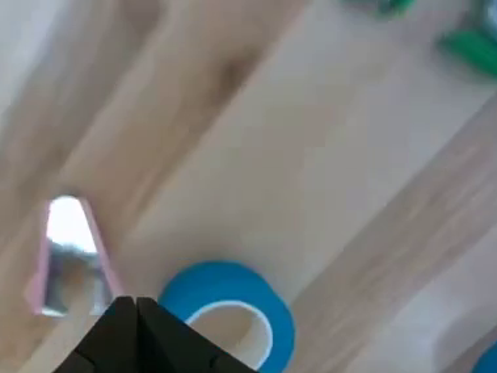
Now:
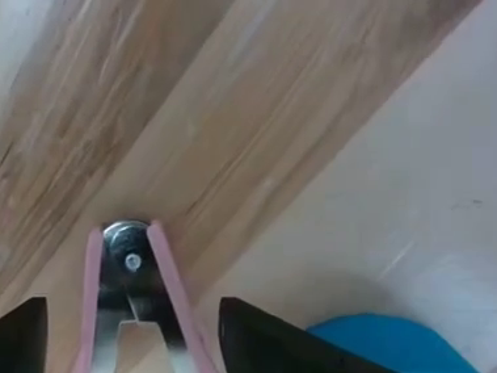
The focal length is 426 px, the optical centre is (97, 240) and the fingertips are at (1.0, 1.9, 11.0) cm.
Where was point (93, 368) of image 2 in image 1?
[48, 291]
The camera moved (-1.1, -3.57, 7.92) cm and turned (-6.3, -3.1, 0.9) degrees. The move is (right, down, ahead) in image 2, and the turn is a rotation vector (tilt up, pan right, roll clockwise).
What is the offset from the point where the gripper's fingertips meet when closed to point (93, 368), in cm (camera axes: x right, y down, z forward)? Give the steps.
Same point in image 1: (48, 291)
Lens distortion: small
Corrected for the turn = (48, 291) rotated by (6.3, 3.1, -0.9) degrees = (72, 244)
Disparity in y = 244 - 368 = -124 px
Pixels from centre = 244 - 240 = 4 px
Depth = (focal length * move down - pixels from centre * move ahead) / disparity = (426 * (-3.57) - 4 * 7.92) / (-124) = (-1520.82 - 31.68) / (-124) = -1552.5 / (-124) = 12.5 cm
Right of the camera = (x - centre x) * depth / focal length = (93 - 97) * 12.5 / 426 = -0.1 cm
Down from the camera = (y - centre y) * depth / focal length = (368 - 240) * 12.5 / 426 = 3.8 cm
From the fingertips = (right, down, depth) - fingertips = (-0.1, 3.8, 12.5) - (1.0, 1.9, 11.0) = (-1.1, 1.9, 1.5) cm
Would closing now pinch that exact spot? no
